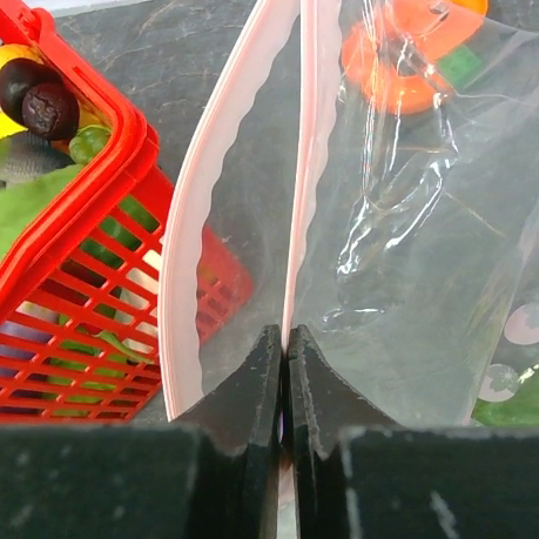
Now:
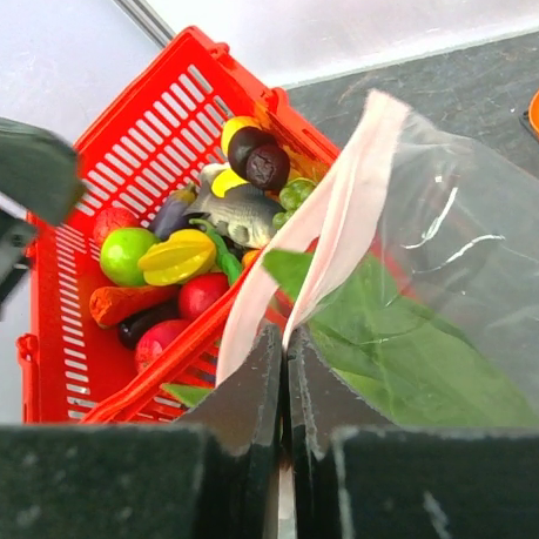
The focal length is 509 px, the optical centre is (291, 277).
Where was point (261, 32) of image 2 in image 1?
out of view
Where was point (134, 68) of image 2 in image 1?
out of view
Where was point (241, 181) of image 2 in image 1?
[18, 128]
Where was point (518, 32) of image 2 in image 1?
out of view
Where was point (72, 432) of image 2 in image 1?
on the gripper
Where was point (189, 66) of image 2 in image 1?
out of view
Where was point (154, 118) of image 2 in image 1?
out of view
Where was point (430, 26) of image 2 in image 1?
out of view
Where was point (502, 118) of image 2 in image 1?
hidden
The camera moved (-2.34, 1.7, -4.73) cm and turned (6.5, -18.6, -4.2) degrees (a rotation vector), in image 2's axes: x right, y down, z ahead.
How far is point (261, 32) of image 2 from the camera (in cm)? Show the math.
Match in image 1: out of view, so can't triangulate
Estimated depth: about 84.1 cm
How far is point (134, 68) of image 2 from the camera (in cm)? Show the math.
Match in image 1: out of view, so can't triangulate
Estimated depth: about 90.5 cm
